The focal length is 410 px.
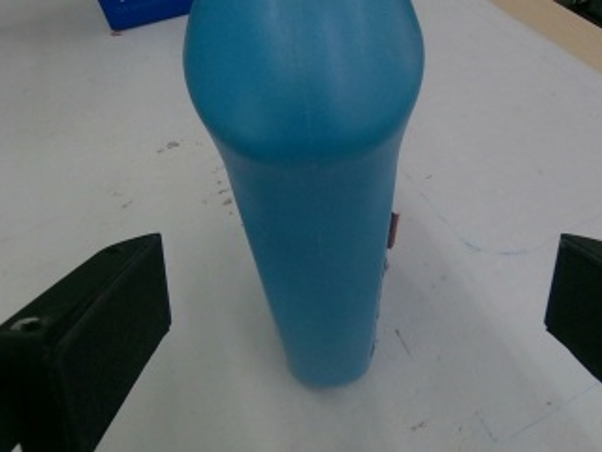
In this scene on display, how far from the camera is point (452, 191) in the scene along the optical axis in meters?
0.260

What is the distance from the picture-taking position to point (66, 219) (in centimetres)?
27.3

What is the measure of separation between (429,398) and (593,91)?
0.914 feet

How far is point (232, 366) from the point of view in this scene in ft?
0.676

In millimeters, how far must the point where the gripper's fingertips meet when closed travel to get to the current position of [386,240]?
12

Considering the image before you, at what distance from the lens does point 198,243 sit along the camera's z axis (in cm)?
25.2

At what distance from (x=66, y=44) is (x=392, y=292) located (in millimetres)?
396

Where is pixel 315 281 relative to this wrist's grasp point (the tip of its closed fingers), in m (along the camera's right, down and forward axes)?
(-0.010, 0.009, 0.001)

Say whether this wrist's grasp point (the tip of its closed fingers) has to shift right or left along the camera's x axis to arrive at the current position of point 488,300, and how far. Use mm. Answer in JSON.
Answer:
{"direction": "right", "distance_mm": 87}

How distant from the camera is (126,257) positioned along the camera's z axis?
8.2 cm

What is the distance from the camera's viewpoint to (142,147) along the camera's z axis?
12.14 inches

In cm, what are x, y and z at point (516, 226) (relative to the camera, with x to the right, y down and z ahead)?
(13.0, 0.1, 24.0)

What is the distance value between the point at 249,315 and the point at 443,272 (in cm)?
11.0

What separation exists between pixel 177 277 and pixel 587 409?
21.7 centimetres

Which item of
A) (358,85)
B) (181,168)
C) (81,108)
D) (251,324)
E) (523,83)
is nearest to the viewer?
(358,85)

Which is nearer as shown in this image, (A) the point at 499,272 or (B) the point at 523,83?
(A) the point at 499,272

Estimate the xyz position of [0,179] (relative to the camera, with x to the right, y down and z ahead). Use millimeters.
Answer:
(-215, -33, 301)

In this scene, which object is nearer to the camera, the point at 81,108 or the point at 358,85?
the point at 358,85

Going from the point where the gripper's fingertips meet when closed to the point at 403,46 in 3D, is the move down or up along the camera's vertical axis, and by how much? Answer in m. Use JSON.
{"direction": "up", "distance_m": 0.041}

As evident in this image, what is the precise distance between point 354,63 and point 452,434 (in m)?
0.172

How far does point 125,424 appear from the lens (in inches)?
7.63

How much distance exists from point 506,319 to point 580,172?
12.7 centimetres

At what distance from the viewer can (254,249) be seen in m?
0.113

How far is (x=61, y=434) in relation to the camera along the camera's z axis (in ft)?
0.204

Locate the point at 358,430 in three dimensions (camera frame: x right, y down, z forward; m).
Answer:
(0.026, 0.093, 0.184)

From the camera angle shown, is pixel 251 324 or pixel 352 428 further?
pixel 251 324

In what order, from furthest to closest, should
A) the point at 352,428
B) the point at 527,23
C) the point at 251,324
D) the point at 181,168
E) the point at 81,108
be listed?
the point at 527,23
the point at 81,108
the point at 181,168
the point at 251,324
the point at 352,428
